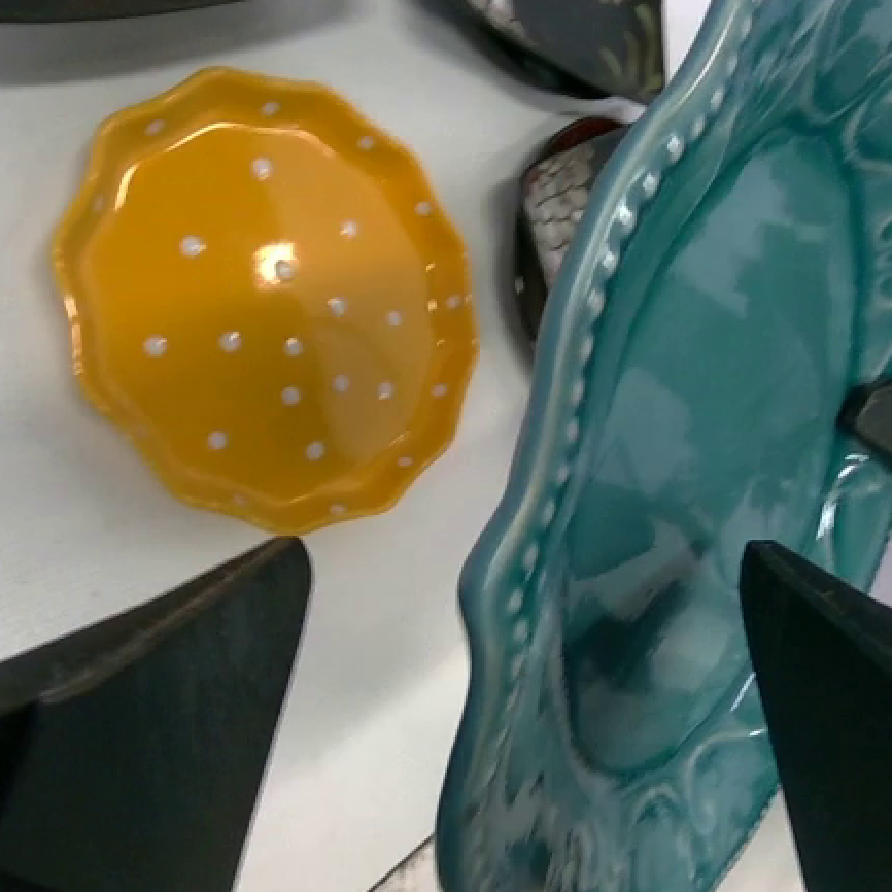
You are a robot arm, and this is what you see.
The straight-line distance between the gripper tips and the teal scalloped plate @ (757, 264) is 0.080 m.
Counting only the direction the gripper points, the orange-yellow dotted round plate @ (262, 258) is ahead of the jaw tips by 0.204 m.
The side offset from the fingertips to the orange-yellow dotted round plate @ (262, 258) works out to 0.121 m left.
